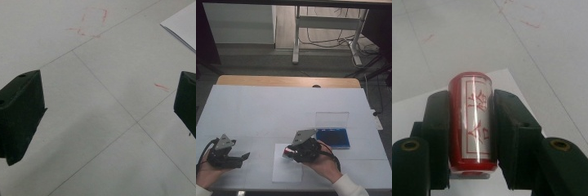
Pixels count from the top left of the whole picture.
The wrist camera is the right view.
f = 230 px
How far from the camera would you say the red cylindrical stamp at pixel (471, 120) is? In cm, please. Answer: 9.4 cm.
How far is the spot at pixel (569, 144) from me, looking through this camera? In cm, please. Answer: 7.7 cm.
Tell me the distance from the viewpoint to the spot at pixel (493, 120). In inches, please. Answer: 3.9 in.
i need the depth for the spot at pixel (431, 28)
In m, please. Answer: 0.215 m.
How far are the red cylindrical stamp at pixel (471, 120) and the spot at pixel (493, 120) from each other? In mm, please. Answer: 10 mm.
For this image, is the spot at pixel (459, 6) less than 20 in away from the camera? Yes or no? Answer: Yes.
